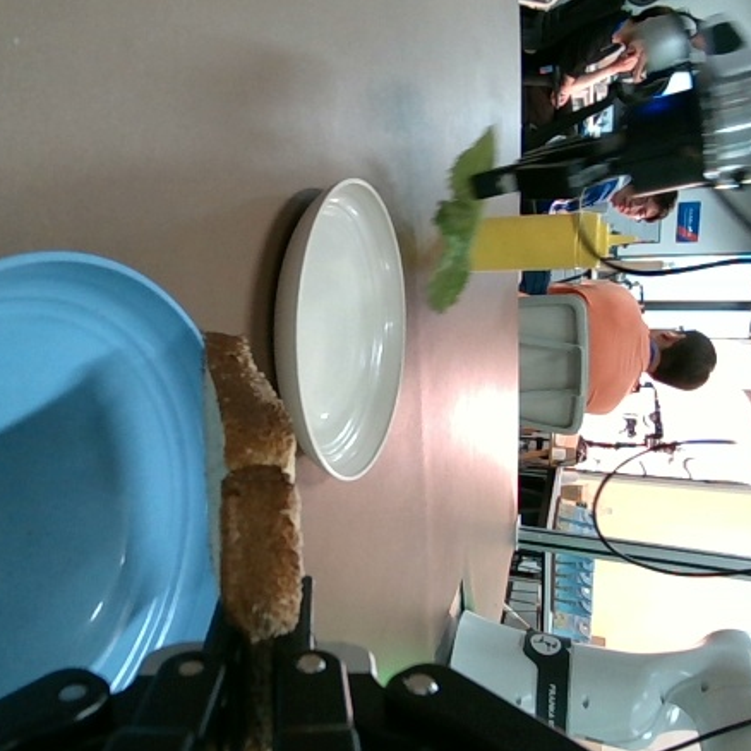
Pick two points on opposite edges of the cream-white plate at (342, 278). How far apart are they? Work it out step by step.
Physical size ≈ 19.7 cm
Edges: (340, 182), (340, 477)
Apparent size = 477 − 182 = 295 px
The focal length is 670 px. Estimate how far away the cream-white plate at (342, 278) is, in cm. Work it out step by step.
Distance from the camera = focal length × physical size ÷ apparent size = 670 × 19.7 ÷ 295 = 44.7 cm
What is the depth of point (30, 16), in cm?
22.3
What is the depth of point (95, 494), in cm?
24.5
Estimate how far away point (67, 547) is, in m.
0.233
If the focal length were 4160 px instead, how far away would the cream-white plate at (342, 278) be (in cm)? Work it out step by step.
Distance from the camera = focal length × physical size ÷ apparent size = 4160 × 19.7 ÷ 295 = 277.8 cm
